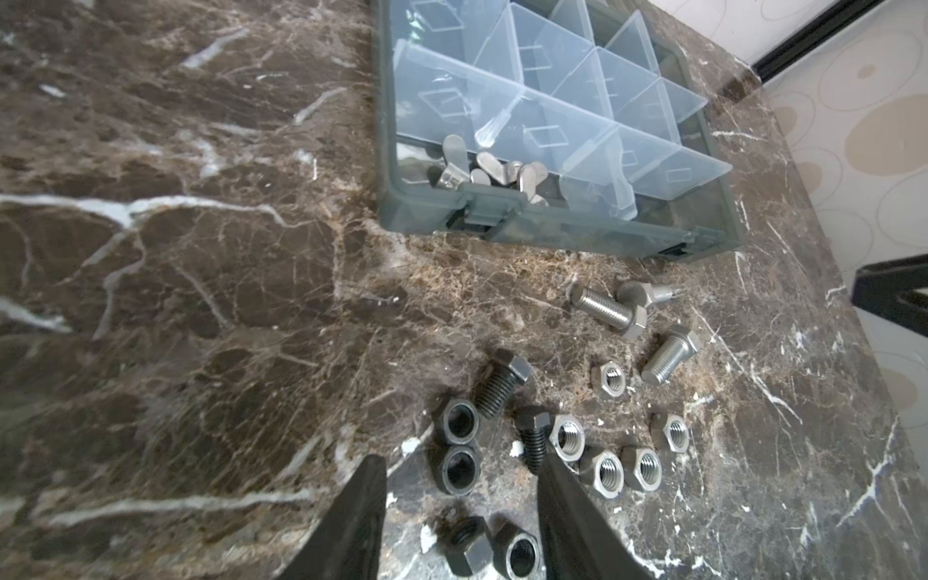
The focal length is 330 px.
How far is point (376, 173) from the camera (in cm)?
19.1
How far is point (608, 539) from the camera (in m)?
0.065
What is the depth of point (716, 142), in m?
0.419
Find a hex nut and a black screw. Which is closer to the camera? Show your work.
Hex nut: at (469, 550), depth ≈ 14.1 cm
Black screw: at (510, 373), depth ≈ 17.7 cm
Comparison: 14.1 < 17.7
Closer: hex nut
